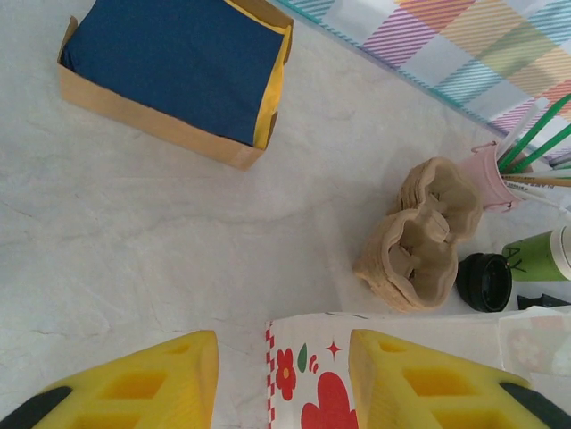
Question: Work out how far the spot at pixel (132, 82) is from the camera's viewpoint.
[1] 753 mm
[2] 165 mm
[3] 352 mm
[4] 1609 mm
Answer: [3]

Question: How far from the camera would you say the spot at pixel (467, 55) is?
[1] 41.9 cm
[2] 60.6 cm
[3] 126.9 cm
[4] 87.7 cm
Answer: [2]

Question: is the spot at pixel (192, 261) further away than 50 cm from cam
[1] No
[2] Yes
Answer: [1]

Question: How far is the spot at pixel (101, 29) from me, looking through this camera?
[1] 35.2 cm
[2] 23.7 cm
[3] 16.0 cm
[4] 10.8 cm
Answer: [1]

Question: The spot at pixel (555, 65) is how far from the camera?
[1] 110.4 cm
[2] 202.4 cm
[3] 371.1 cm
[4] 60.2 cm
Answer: [4]

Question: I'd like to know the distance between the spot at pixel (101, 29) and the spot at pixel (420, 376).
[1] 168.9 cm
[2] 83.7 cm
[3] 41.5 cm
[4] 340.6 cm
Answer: [3]

